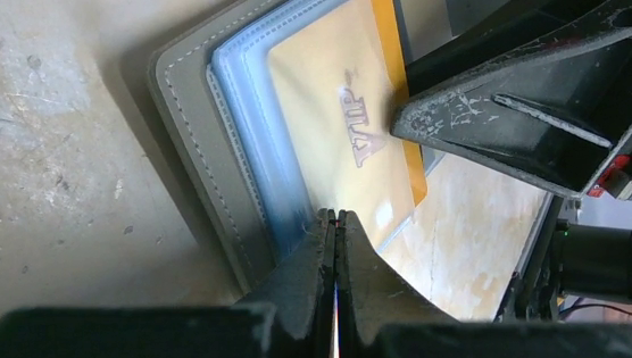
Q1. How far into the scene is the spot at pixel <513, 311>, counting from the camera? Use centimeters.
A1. 35.9 centimeters

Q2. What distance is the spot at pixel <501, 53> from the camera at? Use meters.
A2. 0.170 meters

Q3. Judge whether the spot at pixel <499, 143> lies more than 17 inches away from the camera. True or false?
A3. False

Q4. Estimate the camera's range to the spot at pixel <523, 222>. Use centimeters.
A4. 37.4 centimeters

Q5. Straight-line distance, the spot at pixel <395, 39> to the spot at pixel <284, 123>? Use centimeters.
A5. 5.9 centimeters

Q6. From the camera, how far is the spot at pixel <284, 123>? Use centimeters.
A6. 12.9 centimeters

